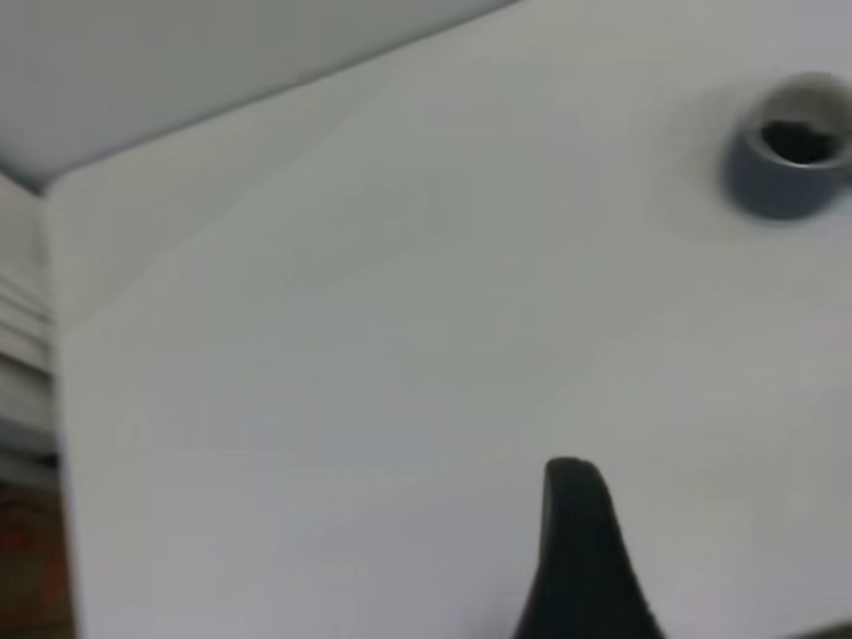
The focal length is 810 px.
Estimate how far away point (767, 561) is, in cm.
57.5
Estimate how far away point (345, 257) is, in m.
0.713
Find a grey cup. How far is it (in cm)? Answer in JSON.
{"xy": [776, 185], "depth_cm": 59.8}
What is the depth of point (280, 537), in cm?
64.9
